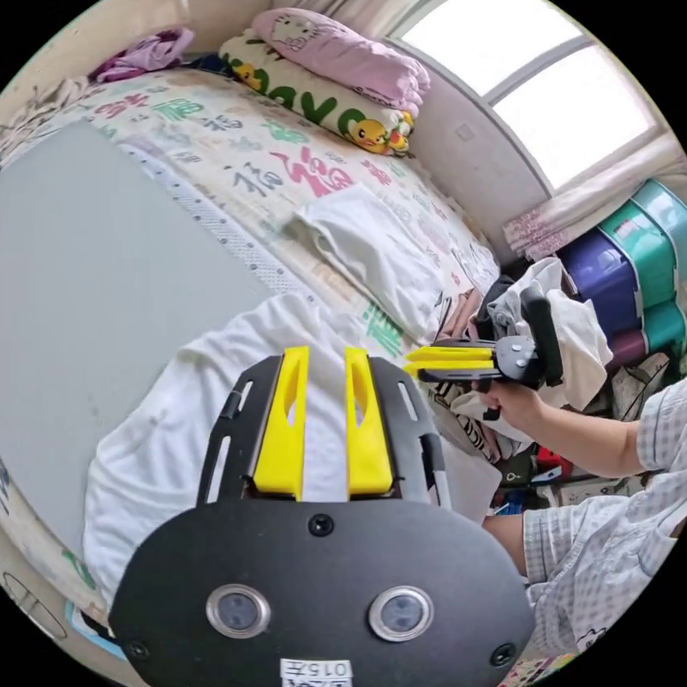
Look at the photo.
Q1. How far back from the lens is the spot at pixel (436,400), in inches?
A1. 18.4 inches

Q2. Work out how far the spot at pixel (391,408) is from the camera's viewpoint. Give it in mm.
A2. 86 millimeters

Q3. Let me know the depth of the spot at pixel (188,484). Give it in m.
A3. 0.190 meters

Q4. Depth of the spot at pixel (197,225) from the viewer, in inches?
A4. 11.5 inches

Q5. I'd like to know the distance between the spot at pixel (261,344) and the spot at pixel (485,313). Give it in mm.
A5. 413 millimeters

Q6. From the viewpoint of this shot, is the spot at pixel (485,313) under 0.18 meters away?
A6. no

